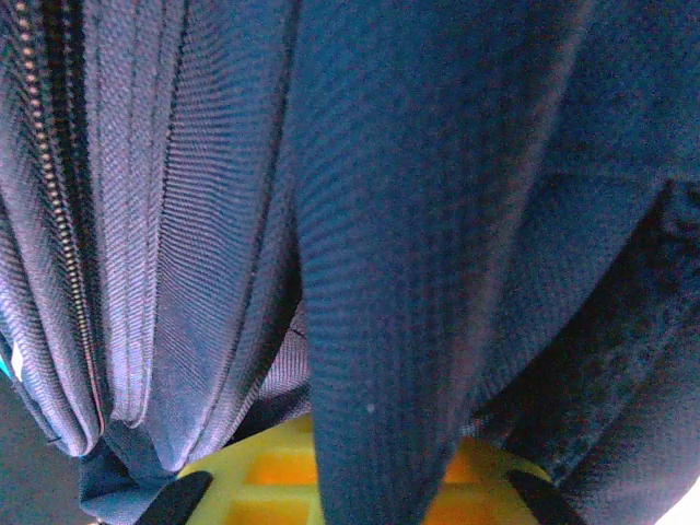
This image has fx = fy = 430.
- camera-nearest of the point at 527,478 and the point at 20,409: the point at 527,478
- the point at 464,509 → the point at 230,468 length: 1.4 in
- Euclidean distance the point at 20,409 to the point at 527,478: 30.7 in
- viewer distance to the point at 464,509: 2.3 in
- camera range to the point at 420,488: 2.2 in
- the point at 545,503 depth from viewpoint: 2.2 in
